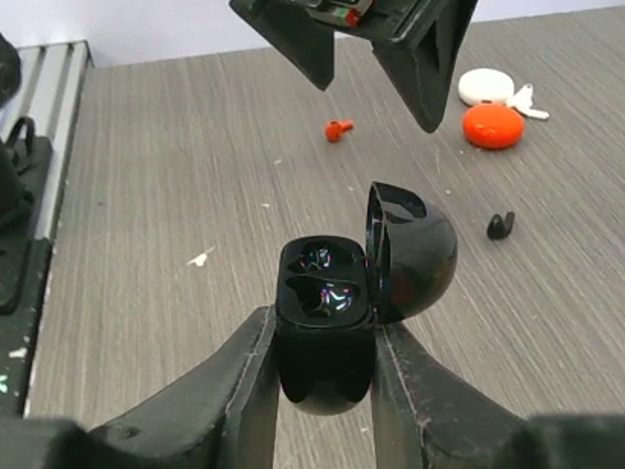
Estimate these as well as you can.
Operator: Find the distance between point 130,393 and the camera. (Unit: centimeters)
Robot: 32.6 centimeters.
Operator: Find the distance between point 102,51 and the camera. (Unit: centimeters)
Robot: 68.7 centimeters.
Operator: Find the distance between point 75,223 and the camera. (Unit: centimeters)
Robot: 44.0 centimeters.
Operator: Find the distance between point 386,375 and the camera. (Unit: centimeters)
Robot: 9.9 centimeters.
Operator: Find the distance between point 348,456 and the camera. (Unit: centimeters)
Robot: 29.1 centimeters.
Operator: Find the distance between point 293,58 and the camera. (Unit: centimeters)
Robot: 36.6 centimeters.
